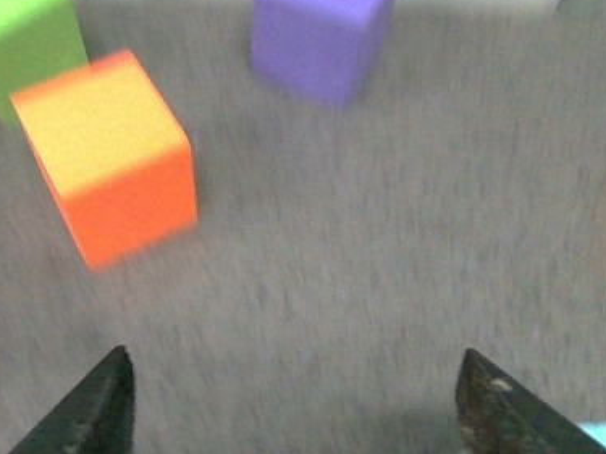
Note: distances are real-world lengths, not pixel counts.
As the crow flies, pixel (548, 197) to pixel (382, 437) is 7.8in.
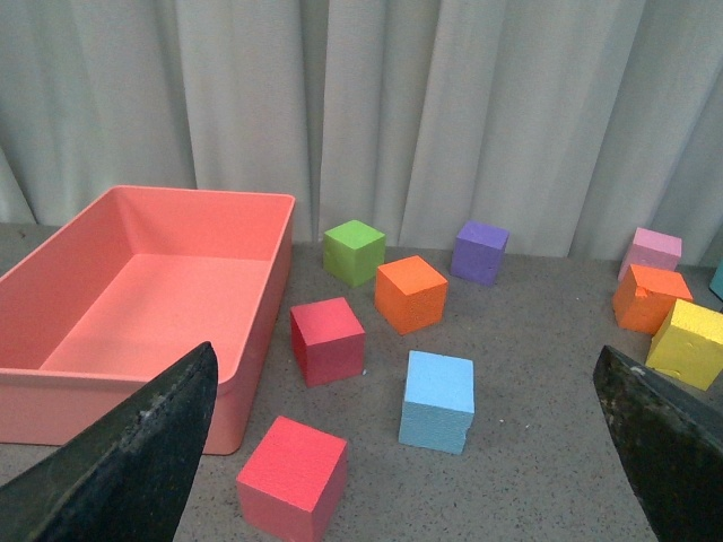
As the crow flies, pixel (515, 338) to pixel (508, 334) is 0.4in.
